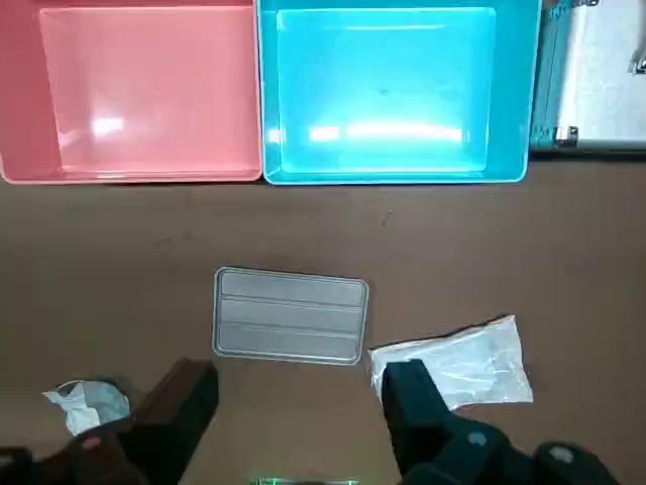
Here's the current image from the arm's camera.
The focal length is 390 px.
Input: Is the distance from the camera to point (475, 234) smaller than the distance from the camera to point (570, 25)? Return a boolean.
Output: false
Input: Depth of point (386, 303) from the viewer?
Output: approx. 24.2 in
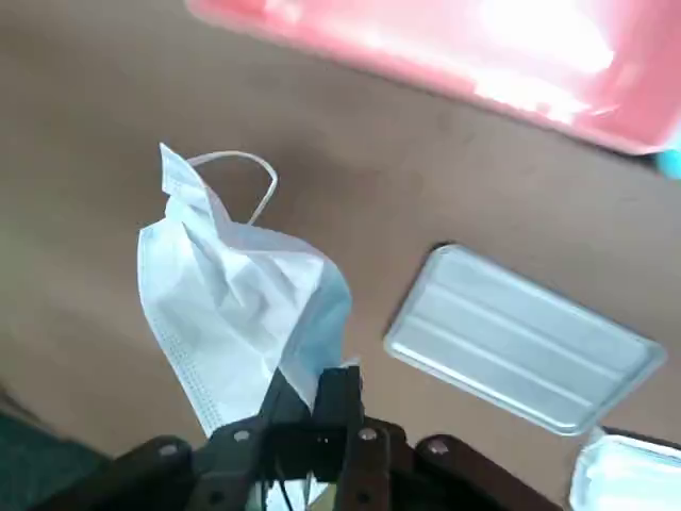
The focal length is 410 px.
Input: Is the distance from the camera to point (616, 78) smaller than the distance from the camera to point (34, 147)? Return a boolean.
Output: true
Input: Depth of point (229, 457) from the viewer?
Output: approx. 3.8 in
